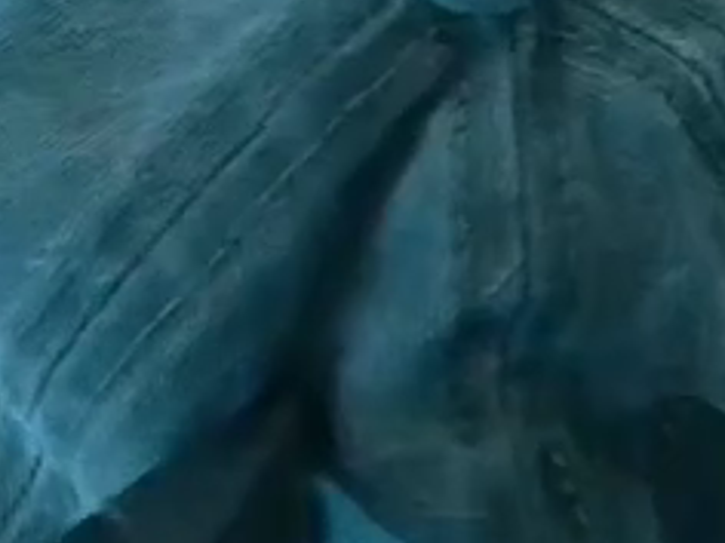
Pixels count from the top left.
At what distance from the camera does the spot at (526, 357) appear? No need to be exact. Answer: 0.10 metres
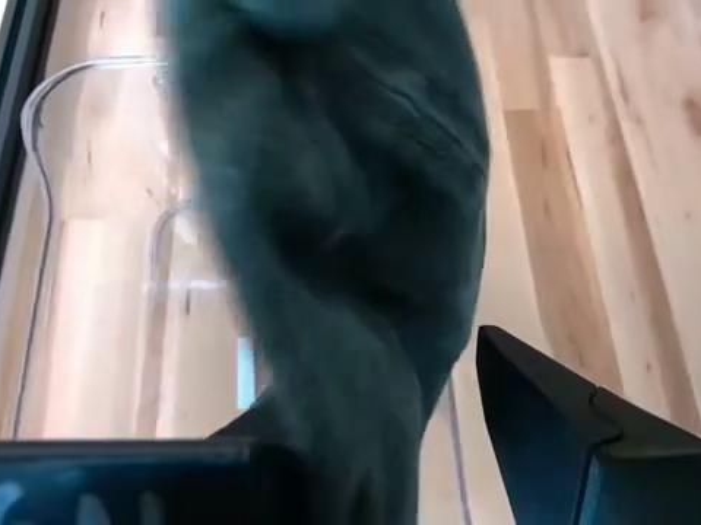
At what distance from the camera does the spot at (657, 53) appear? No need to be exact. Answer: 0.36 metres
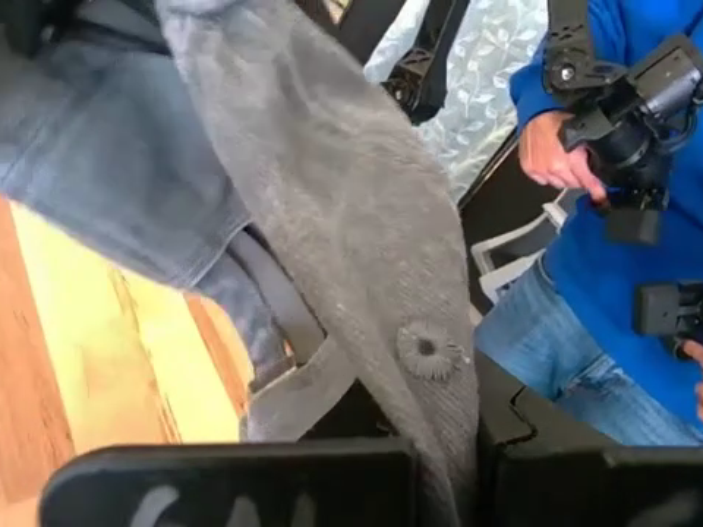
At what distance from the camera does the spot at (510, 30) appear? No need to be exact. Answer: 2.08 metres
